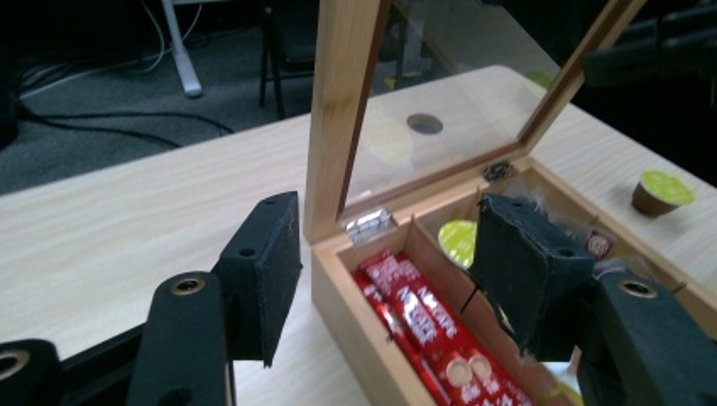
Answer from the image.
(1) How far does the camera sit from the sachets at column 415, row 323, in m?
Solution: 0.239
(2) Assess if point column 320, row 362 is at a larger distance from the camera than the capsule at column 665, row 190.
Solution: no
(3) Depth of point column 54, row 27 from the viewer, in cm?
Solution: 148.1
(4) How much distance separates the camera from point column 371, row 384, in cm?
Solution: 23.6
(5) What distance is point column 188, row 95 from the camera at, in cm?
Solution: 160.1
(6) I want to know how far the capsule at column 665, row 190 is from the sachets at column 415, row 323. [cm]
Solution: 33.9
